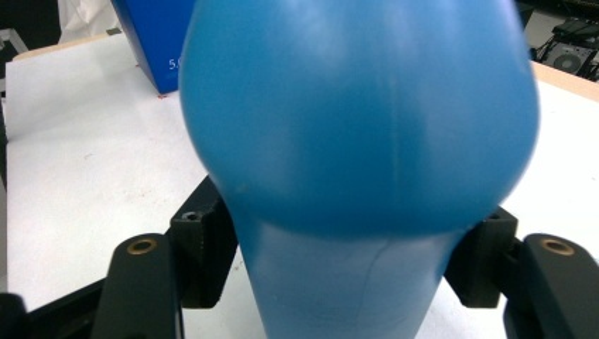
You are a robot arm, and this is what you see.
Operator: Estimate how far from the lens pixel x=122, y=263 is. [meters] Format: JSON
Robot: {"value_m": 0.060}
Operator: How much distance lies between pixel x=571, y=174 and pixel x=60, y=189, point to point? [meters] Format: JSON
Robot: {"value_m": 0.408}
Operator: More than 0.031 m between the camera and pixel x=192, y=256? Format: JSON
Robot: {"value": true}
